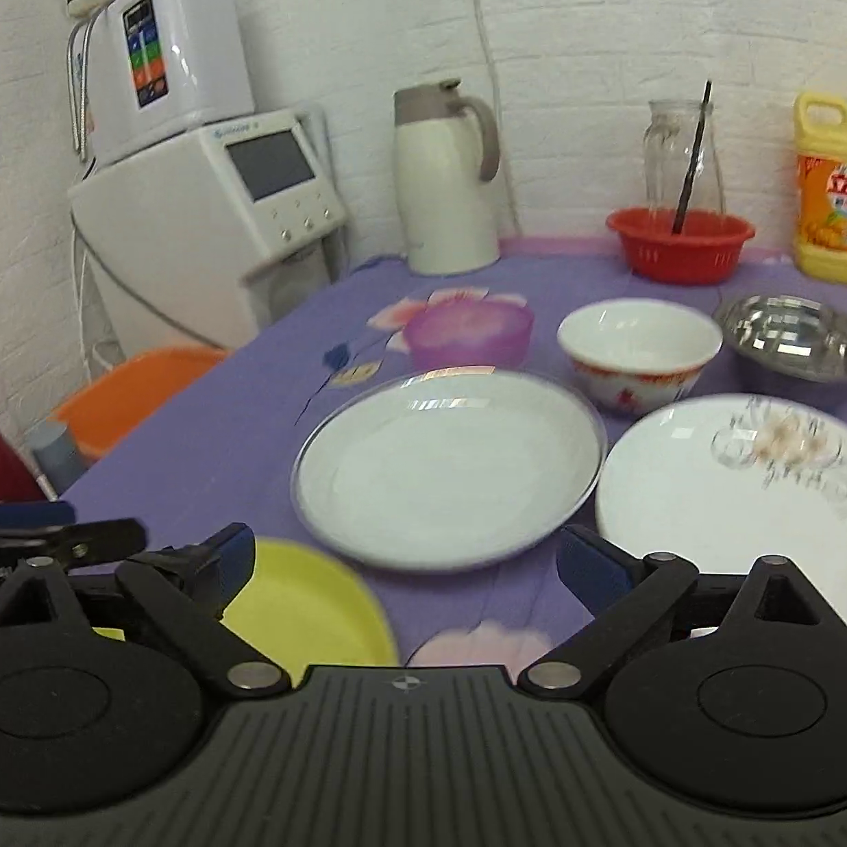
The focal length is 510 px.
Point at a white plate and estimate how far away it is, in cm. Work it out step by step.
Location: (455, 468)
Endpoints: (299, 513), (603, 426)
Size in pixels = √((603 − 299)² + (513 − 426)²) = 316 px
Physical size ≈ 17.1 cm
Distance = focal length × physical size ÷ size in pixels = 510 × 17.1 ÷ 316 = 27.6 cm
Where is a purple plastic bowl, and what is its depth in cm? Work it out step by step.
Location: (459, 332)
Endpoints: (403, 335), (530, 332)
Size in pixels = √((530 − 403)² + (335 − 332)²) = 127 px
Physical size ≈ 9.8 cm
Distance = focal length × physical size ÷ size in pixels = 510 × 9.8 ÷ 127 = 39.4 cm
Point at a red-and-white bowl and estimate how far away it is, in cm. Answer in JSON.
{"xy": [622, 334], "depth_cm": 35.2}
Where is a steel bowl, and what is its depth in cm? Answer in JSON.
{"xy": [802, 350], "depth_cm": 30.7}
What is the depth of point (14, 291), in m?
0.731
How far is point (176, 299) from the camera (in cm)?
74.8
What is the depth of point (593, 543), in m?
0.111
